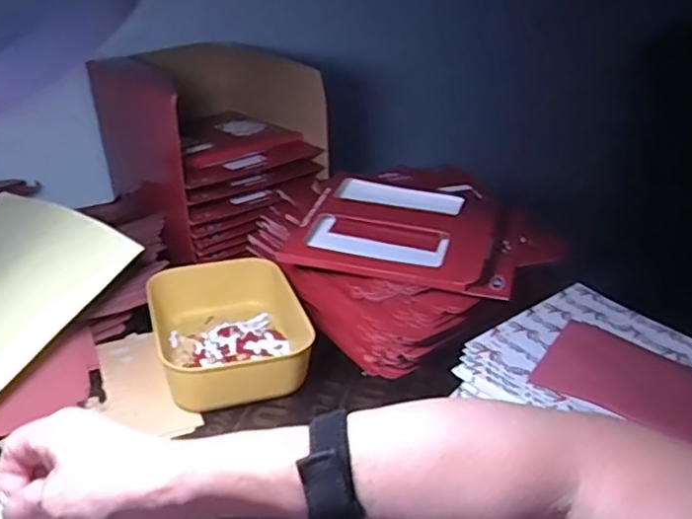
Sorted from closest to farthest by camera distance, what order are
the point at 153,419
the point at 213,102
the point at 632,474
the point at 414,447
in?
the point at 632,474
the point at 414,447
the point at 153,419
the point at 213,102

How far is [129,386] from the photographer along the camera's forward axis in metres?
0.61

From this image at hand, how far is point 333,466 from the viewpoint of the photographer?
1.050ft

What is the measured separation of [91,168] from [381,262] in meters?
0.54

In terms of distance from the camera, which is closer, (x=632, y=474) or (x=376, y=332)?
(x=632, y=474)

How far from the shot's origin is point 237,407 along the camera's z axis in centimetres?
59.0

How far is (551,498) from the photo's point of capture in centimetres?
29.5

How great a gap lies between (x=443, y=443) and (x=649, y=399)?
12.05 inches

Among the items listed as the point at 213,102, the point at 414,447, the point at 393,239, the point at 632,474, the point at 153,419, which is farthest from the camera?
the point at 213,102

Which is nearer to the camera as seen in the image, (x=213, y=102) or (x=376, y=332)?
(x=376, y=332)

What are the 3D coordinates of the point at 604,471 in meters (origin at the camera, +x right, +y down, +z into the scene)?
(0.118, 0.097, 0.288)

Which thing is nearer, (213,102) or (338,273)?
(338,273)

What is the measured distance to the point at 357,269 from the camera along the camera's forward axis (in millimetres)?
653

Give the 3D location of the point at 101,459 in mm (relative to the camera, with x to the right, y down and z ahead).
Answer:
(-133, 109, 354)

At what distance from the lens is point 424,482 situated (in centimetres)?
31.3

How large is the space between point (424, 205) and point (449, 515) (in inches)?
18.68

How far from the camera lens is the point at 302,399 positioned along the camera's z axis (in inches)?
23.64

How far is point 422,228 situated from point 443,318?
0.13m

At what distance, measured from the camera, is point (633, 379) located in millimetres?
553

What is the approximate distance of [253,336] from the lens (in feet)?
2.20

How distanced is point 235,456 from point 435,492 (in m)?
0.10

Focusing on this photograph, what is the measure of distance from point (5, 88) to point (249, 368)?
0.63 m

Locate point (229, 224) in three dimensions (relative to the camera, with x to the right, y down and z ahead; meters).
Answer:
(-0.142, -0.043, 0.785)
